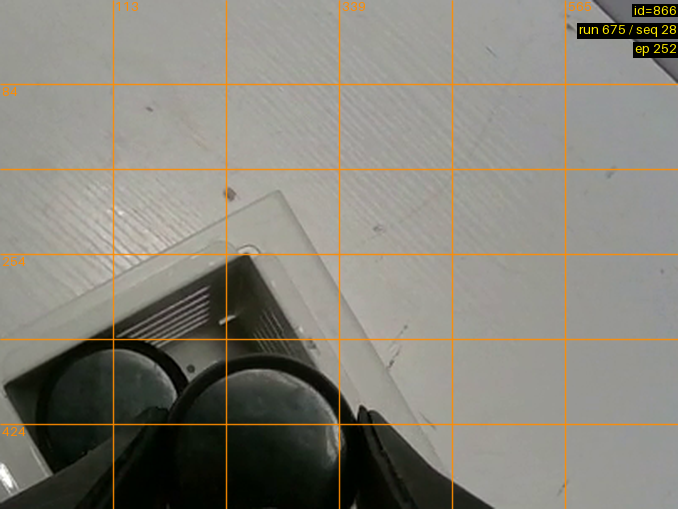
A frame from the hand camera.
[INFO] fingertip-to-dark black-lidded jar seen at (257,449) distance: 0.02 metres
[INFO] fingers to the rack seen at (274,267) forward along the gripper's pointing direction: 0.05 metres
